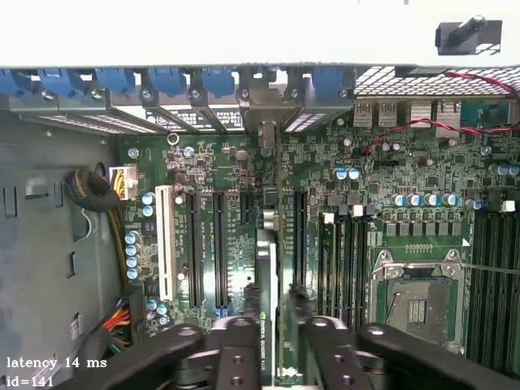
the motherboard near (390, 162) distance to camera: 237 mm
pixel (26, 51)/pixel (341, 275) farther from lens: Pixel (341, 275)
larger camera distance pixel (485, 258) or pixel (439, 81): Pixel (485, 258)
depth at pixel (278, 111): 141 mm
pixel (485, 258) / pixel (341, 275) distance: 117 mm
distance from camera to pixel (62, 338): 180 mm
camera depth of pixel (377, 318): 257 mm
